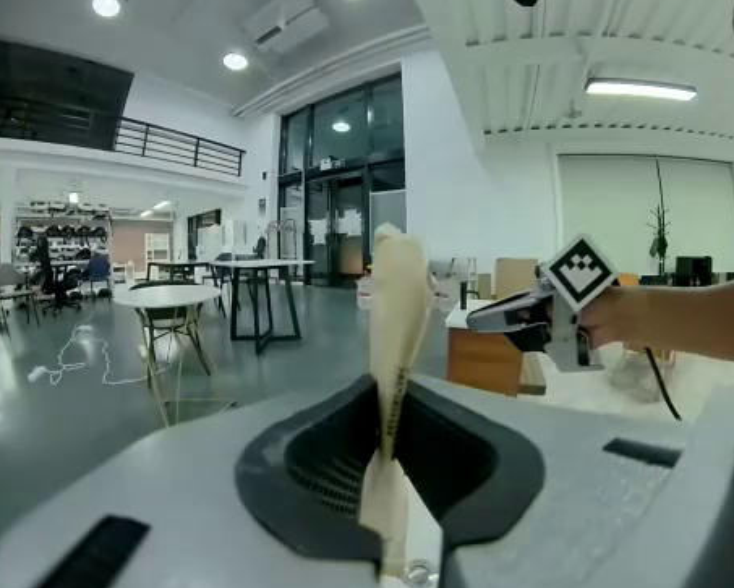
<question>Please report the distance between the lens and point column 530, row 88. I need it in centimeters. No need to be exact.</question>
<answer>179 centimeters</answer>
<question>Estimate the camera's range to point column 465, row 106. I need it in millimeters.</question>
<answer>2014 millimeters</answer>
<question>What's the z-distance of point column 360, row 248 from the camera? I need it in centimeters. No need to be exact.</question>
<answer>502 centimeters</answer>
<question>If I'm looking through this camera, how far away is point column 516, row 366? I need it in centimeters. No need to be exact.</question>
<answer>115 centimeters</answer>
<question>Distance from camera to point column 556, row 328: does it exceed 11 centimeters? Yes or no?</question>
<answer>yes</answer>
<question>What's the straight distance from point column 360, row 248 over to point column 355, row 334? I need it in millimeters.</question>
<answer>2799 millimeters</answer>
